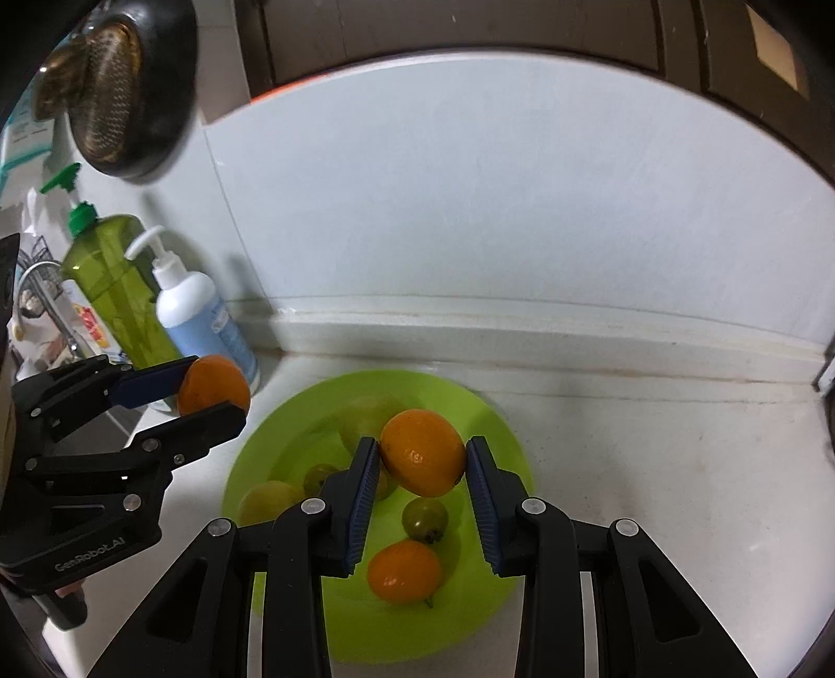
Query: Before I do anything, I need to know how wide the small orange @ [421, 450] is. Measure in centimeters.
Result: 3.4 cm.
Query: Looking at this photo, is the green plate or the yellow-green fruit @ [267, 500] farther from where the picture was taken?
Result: The green plate.
